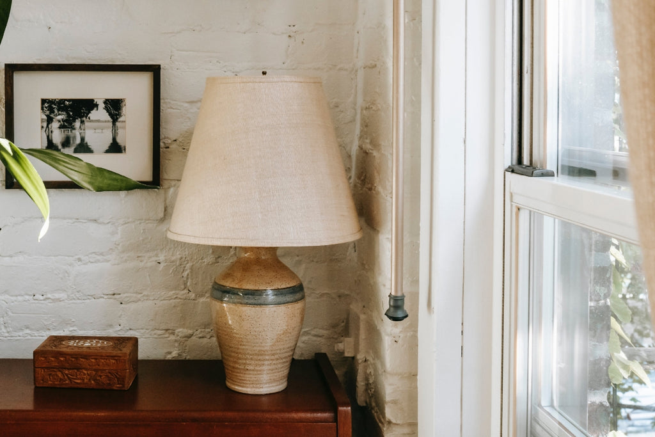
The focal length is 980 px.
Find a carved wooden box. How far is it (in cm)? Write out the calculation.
Position in the image: (86, 361)
Edge pixels: (34, 364), (136, 360)
Size in pixels = √((136 - 34)² + (364 - 360)²) = 102 px
Actual size ≈ 17.4 cm
Depth = focal length × actual size / size in pixels = 980 × 17.4 / 102 = 167.2 cm
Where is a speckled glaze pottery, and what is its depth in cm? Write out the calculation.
Position in the image: (256, 320)
Edge pixels: (256, 393), (258, 247)
Size in pixels = √((258 - 256)² + (393 - 247)²) = 146 px
Actual size ≈ 24.5 cm
Depth = focal length × actual size / size in pixels = 980 × 24.5 / 146 = 164.5 cm
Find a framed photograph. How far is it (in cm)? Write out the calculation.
Position in the image: (86, 116)
Edge pixels: (6, 100), (158, 130)
Size in pixels = √((158 - 6)² + (130 - 100)²) = 155 px
Actual size ≈ 29.1 cm
Depth = focal length × actual size / size in pixels = 980 × 29.1 / 155 = 184.0 cm
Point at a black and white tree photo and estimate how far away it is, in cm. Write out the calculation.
Position in the image: (84, 125)
Edge pixels: (41, 124), (125, 127)
Size in pixels = √((125 - 41)² + (127 - 124)²) = 84 px
Actual size ≈ 15.7 cm
Depth = focal length × actual size / size in pixels = 980 × 15.7 / 84 = 183.2 cm
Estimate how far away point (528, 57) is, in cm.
142.0
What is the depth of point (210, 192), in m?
1.58
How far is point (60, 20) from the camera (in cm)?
183.3
